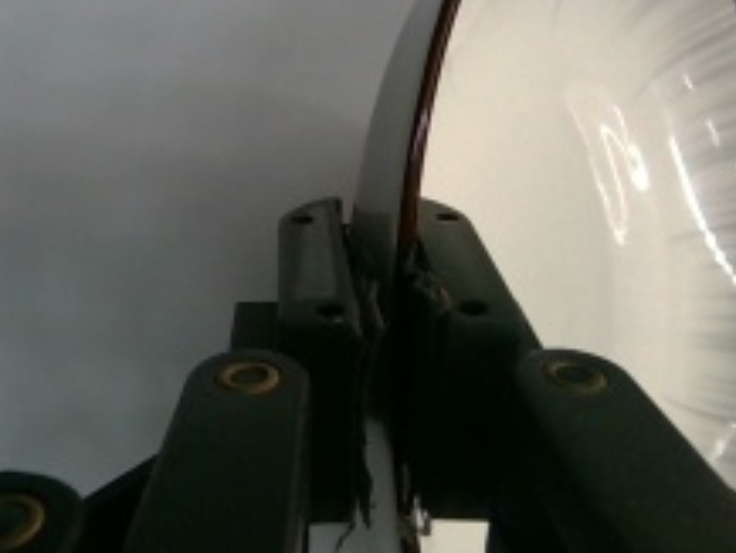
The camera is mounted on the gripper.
Q1. What's the z-distance of the plate at (602, 208) from the camera (m)?
A1. 0.211 m

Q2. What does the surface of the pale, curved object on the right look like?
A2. It is smooth and glossy, with bright white streaks of reflected light.

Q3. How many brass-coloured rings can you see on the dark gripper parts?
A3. I can see three brass-coloured rings.

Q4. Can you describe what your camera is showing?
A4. My dark gripper jaws are closed around the brown-edged rim of a glossy, cream-coloured dish, against a plain grey background.

Q5. So which is further, the point at (486, 42) or the point at (703, 120)?
A5. the point at (703, 120)

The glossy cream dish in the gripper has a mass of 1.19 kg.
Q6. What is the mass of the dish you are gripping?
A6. 1.19 kg

